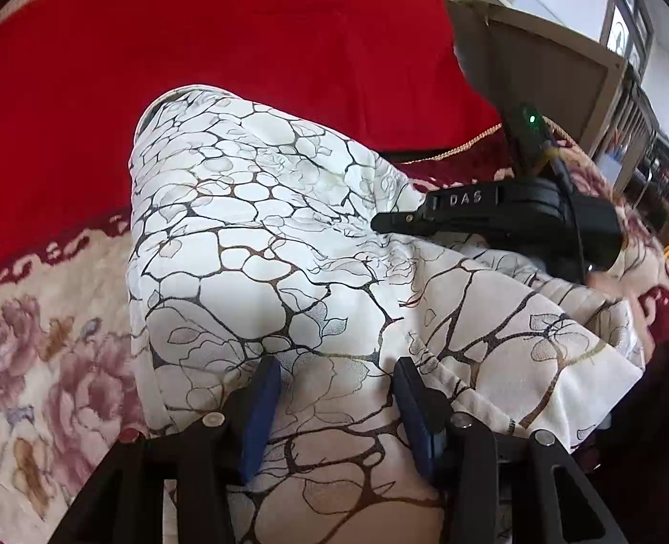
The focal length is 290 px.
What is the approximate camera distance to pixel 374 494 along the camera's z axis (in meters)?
0.07

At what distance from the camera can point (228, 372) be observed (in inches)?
4.17

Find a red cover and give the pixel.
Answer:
(193,48)

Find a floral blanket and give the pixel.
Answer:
(26,368)

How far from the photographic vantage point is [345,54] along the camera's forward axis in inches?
14.58

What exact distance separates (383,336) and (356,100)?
0.40 metres

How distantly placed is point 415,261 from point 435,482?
4.42 inches

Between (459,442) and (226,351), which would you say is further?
(226,351)

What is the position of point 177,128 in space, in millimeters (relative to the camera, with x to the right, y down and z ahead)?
(-114, -107, 174)

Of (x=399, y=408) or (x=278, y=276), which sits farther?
(x=278, y=276)

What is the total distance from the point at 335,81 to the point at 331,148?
0.819ft

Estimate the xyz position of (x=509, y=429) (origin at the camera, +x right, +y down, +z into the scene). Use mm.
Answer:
(58, 51, 74)

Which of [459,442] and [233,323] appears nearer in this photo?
[459,442]

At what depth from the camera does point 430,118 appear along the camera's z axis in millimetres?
454

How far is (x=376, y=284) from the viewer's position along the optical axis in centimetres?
13.7

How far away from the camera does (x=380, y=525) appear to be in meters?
0.06

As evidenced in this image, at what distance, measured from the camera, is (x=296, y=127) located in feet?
0.68

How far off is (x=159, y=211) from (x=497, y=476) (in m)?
0.17

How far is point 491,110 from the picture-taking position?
505 mm

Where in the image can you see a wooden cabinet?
[551,57]
